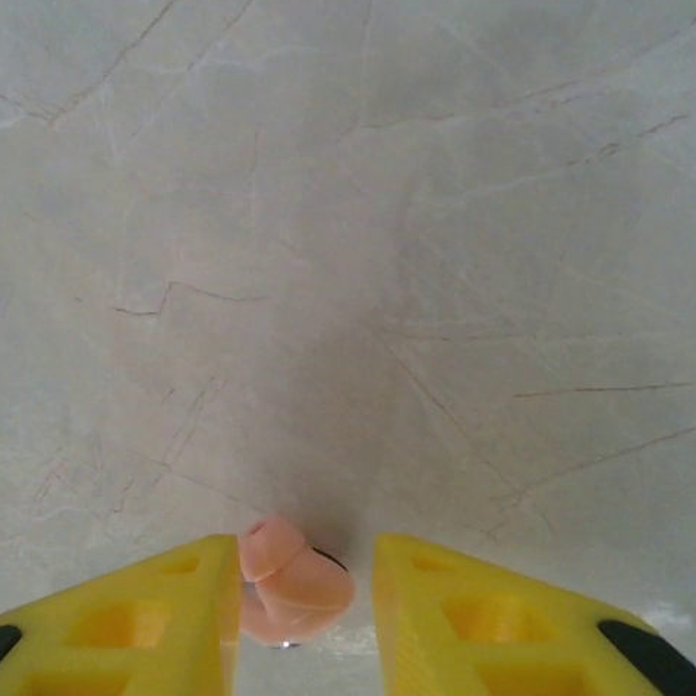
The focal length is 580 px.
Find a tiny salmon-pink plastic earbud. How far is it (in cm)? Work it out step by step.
Position in the image: (299, 594)
Edges: (245, 631), (313, 548)
Size in pixels = √((313 - 245)² + (631 - 548)²) = 107 px
True size ≈ 2.0 cm
Distance from the camera = focal length × true size / size in pixels = 580 × 2.0 / 107 = 10.8 cm
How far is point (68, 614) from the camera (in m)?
0.066
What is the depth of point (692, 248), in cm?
7.7
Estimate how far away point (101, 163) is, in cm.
10.4
